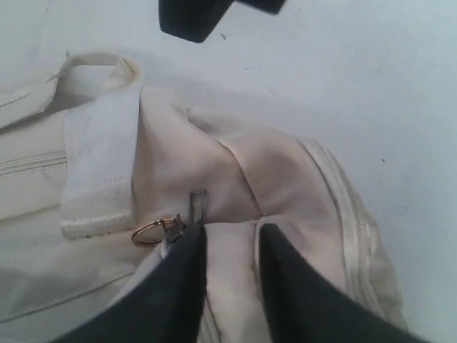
(1) Which half of the picture (right or left) would you mask so that the part of the bag near (105,155) disappears?
Solution: Left
(2) Would the zipper near (46,160) be cut away before the middle if you cropped the photo bit by bit from its left side?
Solution: Yes
